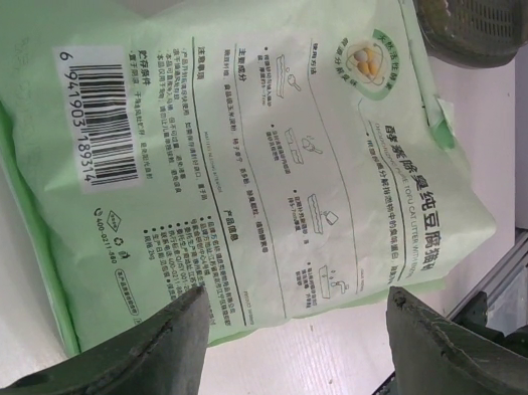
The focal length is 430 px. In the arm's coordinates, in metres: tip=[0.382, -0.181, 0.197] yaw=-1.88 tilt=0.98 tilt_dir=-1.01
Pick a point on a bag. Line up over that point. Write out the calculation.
Bag: pixel (232, 158)
Where the gripper would land: (142, 244)
Offset right in the image ≈ 0.056 m
Offset up in the image ≈ 0.047 m
Image right, in the arm's axes = (cos(yaw), sin(yaw)) = (cos(-1.88), sin(-1.88)) = (-0.304, -0.953)
Image up, in the arm's axes = (-sin(yaw), cos(yaw)) = (0.953, -0.304)
Move = offset right * image right + offset up * image up = 0.056 * (-0.304, -0.953) + 0.047 * (0.953, -0.304) = (0.028, -0.068) m
Target = tip + move = (0.382, -0.181) + (0.028, -0.068) = (0.410, -0.249) m
Length of the move = sqrt(0.028^2 + (-0.068)^2) = 0.074 m
Lined up to begin with (within 0.02 m)? 0.074 >= 0.02, so no
